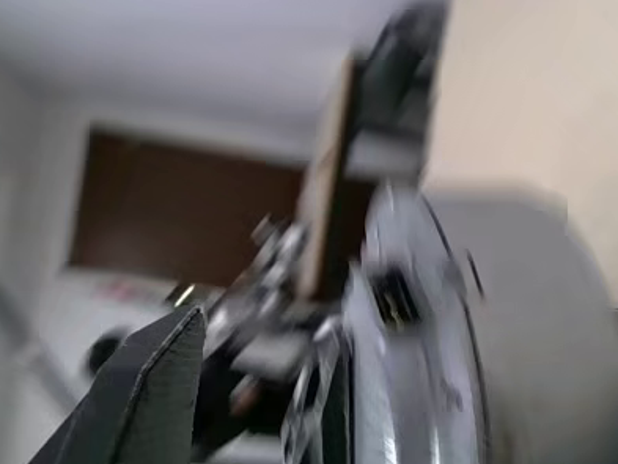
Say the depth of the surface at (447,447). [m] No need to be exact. 0.08 m
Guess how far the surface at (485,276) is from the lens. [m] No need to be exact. 0.08 m
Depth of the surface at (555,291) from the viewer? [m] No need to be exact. 0.08 m
